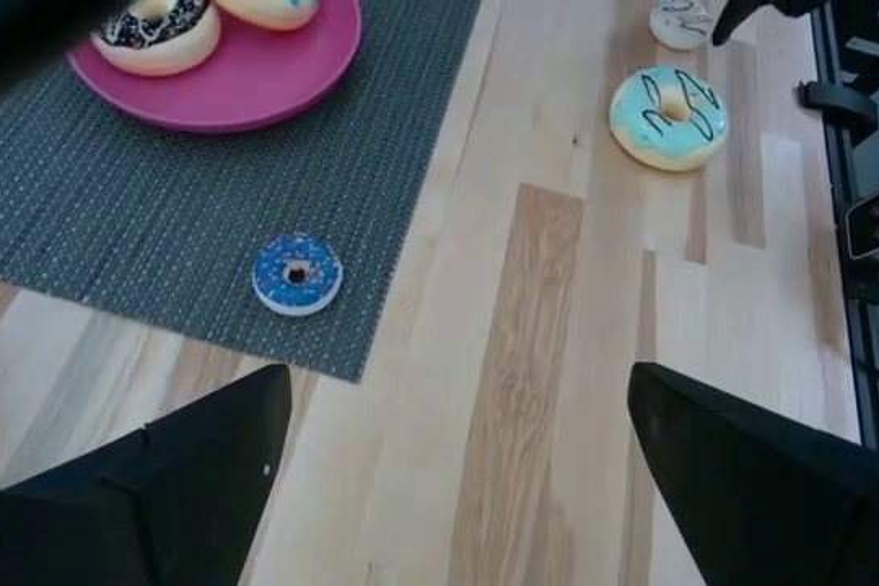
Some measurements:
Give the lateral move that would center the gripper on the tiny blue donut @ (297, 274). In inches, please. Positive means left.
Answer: 3.2
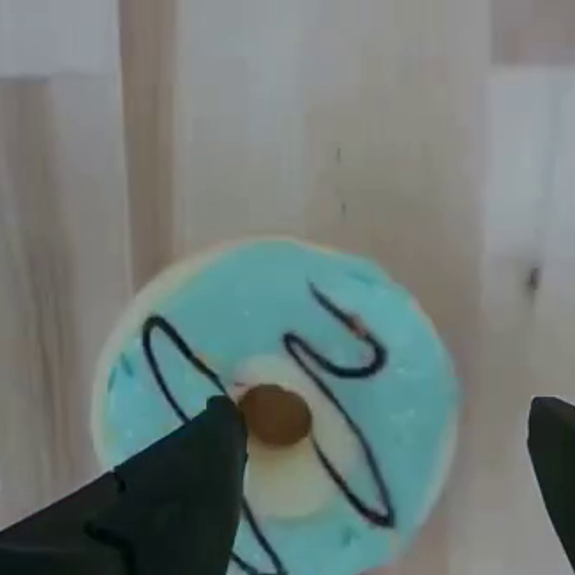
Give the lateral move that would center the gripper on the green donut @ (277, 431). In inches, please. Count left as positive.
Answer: 0.9
